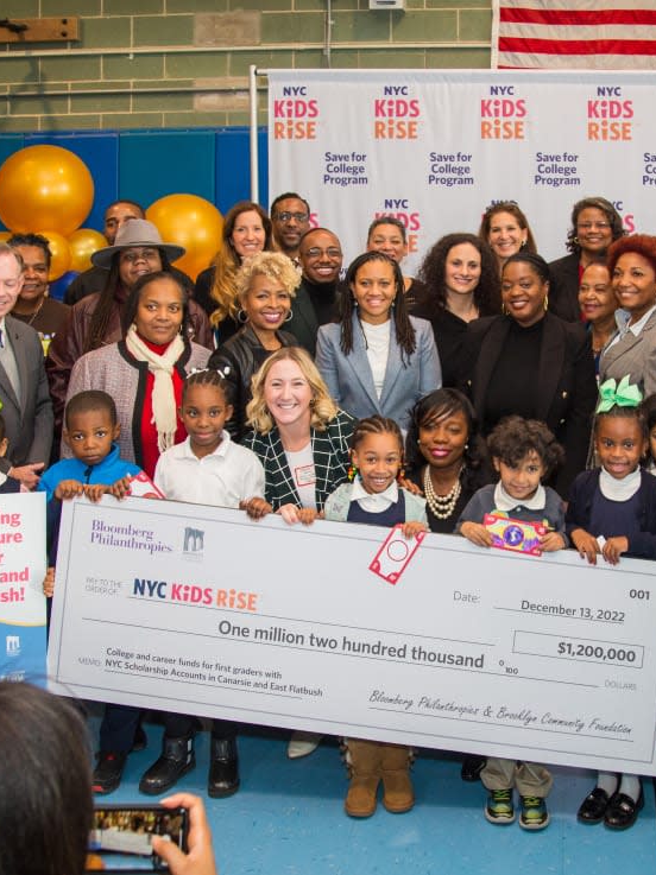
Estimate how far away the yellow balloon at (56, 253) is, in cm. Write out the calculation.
Edges: (46, 231), (59, 279)
Actual size ≈ 34.7 cm
Size in the image = √((59 − 46)² + (279 − 231)²) = 50 px
Focal length ≈ 1200 px
Depth = focal length × actual size ÷ size in the image = 1200 × 34.7 ÷ 50 = 832.8 cm
